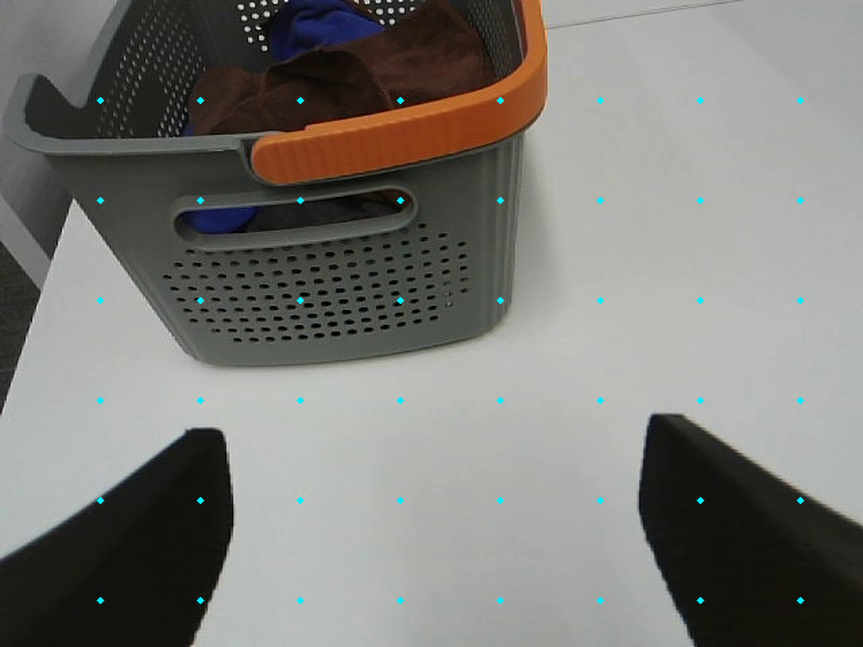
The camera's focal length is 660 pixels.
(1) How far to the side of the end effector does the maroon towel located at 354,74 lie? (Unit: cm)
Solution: 5.0 to the left
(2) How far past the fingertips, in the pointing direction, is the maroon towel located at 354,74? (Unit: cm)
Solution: 42.3
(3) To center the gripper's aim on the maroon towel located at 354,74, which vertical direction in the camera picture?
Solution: up
